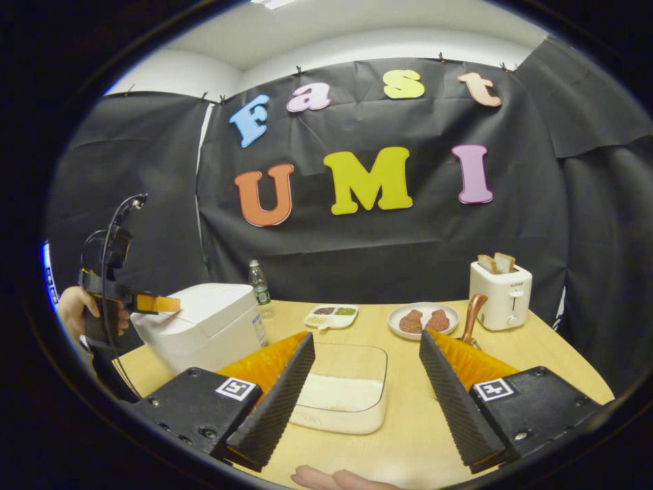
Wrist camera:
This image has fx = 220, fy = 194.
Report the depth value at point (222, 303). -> Approximately 400 mm.
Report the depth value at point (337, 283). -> Approximately 966 mm.
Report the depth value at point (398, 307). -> Approximately 615 mm.
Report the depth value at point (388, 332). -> Approximately 531 mm.
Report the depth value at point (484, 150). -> Approximately 692 mm.
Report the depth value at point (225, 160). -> Approximately 969 mm.
